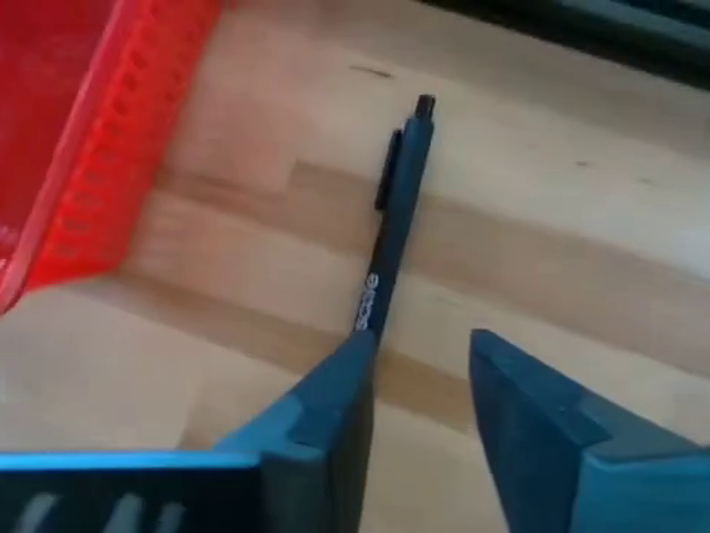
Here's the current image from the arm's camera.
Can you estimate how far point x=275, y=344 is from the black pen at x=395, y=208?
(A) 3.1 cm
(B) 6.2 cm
(B) 6.2 cm
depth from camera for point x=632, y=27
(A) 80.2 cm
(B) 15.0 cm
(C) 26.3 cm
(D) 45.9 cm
(B) 15.0 cm
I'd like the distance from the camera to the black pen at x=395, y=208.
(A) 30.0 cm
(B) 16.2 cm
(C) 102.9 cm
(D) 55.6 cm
(B) 16.2 cm
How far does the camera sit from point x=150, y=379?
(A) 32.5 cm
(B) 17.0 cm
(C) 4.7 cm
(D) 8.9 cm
(B) 17.0 cm
